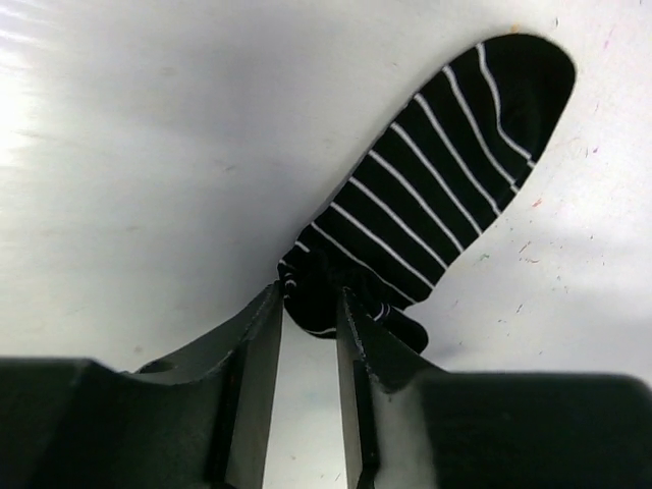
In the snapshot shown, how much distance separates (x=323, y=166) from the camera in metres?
0.14

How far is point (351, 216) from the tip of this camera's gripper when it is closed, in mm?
35

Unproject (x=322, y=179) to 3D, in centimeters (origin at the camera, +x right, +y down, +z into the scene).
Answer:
(-0.1, -2.4, 14.5)

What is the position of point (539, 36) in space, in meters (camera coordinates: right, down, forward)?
(0.083, -0.081, 0.152)

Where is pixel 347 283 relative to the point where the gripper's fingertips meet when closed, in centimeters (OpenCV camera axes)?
(1.5, -0.3, 1.0)

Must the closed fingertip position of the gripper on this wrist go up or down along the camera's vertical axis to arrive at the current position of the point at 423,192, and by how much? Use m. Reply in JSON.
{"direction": "up", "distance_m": 0.040}

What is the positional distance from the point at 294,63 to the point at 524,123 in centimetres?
10.2

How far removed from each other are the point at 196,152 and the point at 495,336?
22.2 cm

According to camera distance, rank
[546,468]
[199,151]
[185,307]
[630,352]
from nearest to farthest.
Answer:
[546,468], [199,151], [185,307], [630,352]

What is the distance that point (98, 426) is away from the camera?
3.7 centimetres

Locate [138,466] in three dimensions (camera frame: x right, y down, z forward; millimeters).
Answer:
(-21, 25, 44)

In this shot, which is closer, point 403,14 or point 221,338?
point 221,338

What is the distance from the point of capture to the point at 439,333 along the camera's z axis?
0.750ft

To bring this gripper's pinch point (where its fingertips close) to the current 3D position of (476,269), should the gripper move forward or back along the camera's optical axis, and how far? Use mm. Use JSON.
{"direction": "forward", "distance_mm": 63}

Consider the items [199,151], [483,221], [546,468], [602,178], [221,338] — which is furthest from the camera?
[602,178]

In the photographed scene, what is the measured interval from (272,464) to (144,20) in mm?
218

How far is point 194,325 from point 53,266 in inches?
2.06

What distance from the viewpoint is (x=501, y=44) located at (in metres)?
0.14

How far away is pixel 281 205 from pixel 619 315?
1.088ft

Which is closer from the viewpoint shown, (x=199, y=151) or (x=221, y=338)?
(x=221, y=338)

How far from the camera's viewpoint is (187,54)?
0.11 m

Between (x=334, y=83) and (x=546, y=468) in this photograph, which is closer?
(x=546, y=468)

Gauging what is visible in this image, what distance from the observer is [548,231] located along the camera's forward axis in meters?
0.22

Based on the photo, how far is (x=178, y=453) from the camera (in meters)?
0.06

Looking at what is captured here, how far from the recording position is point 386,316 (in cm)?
18.0

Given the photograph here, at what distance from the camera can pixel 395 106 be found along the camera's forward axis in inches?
5.63

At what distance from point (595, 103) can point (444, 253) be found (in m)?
0.10
